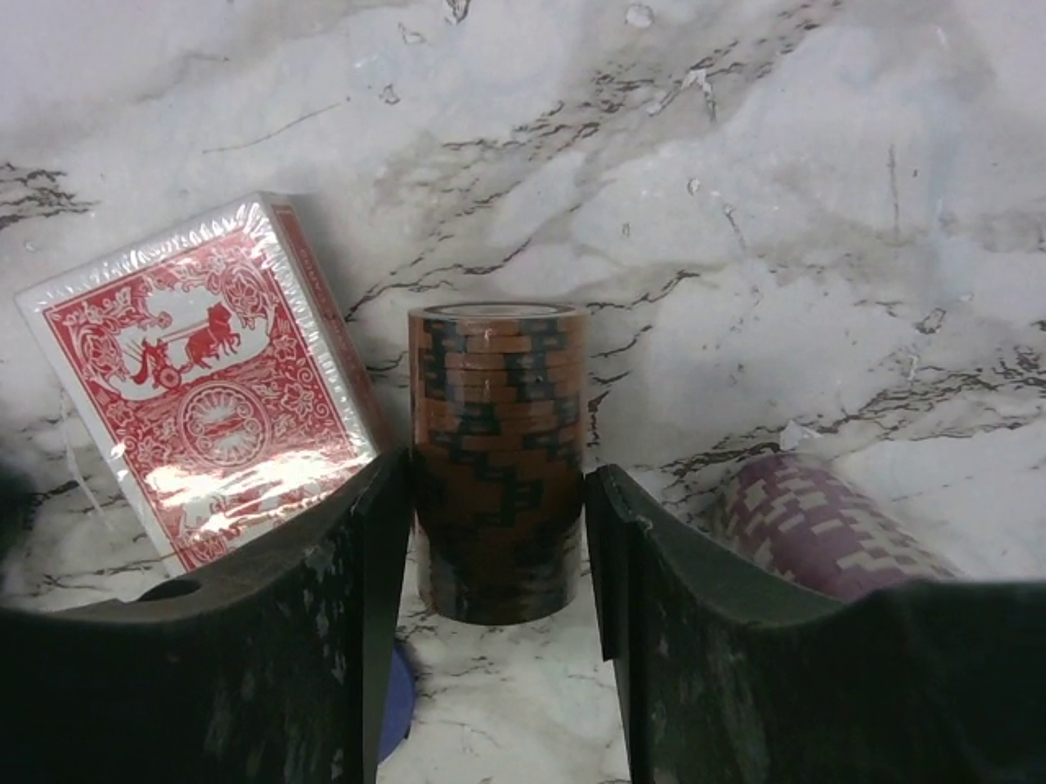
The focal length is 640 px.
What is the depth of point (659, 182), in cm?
15.3
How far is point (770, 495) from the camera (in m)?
0.151
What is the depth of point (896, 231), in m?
0.154
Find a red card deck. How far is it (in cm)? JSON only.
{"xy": [206, 392], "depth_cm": 15.0}
